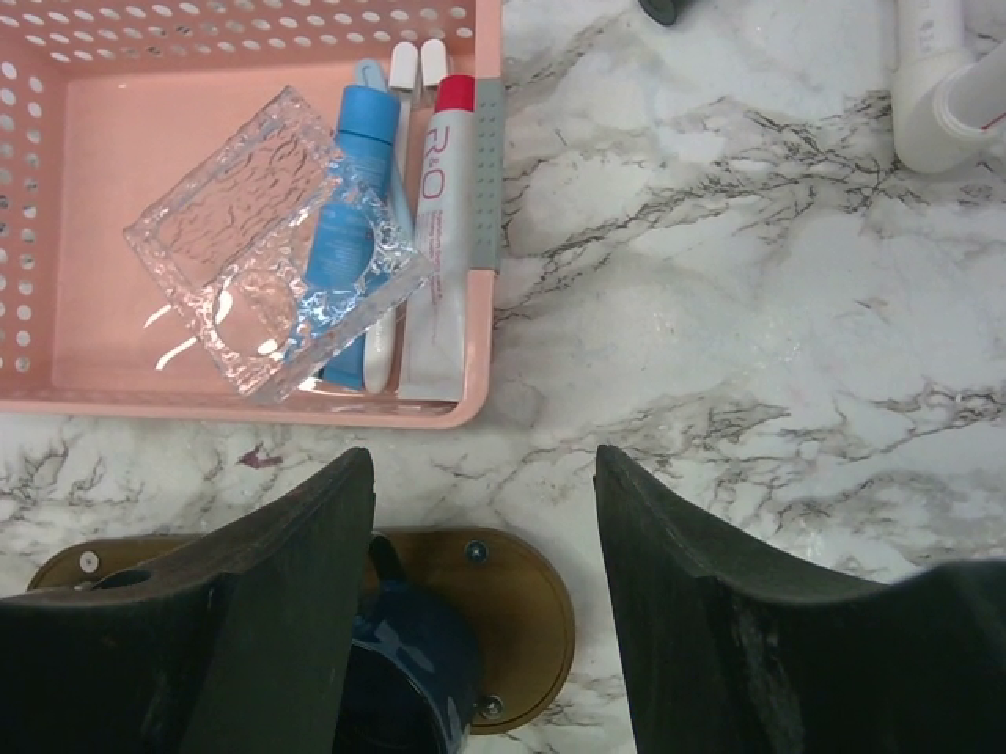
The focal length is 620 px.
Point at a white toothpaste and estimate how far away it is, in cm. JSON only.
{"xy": [434, 313], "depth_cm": 29.9}
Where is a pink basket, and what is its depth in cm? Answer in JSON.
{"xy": [120, 93], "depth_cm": 36.8}
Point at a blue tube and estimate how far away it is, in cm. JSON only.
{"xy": [368, 113], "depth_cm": 29.5}
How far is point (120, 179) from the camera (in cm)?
36.6
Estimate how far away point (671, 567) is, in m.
0.079
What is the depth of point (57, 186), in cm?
36.8
